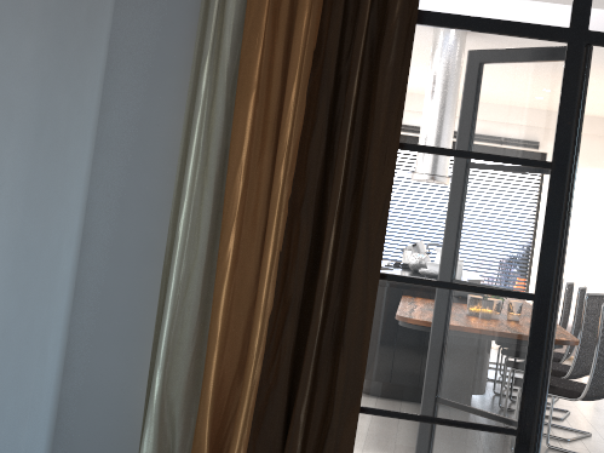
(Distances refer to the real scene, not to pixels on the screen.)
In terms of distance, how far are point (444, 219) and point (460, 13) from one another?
2.64 ft

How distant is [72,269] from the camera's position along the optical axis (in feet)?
13.2

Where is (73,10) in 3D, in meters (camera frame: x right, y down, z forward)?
(-0.77, -0.73, 3.65)

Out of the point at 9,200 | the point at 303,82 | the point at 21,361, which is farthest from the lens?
the point at 303,82

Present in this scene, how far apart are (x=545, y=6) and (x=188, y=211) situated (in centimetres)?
158

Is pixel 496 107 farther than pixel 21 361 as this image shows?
Yes

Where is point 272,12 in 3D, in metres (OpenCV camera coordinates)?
(-0.11, -0.79, 3.95)

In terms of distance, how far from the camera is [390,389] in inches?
164

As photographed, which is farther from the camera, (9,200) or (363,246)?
(363,246)

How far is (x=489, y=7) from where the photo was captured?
4.13m

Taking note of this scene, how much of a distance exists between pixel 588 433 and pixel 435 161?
4.13 meters

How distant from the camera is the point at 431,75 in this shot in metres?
4.16

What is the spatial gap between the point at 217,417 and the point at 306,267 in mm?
631

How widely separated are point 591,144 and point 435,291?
12.9 m

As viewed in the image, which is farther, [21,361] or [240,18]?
[240,18]

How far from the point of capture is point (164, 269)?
3.99 m

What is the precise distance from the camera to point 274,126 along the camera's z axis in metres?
3.92

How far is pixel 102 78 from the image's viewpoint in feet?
13.3

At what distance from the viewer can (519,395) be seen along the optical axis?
412 cm

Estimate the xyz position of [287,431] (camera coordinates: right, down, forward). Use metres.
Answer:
(-0.05, 0.74, 3.92)

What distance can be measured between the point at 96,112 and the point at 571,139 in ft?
5.94

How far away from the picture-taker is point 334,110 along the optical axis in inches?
154

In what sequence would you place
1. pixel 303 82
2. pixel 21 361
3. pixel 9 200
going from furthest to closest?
1. pixel 303 82
2. pixel 21 361
3. pixel 9 200
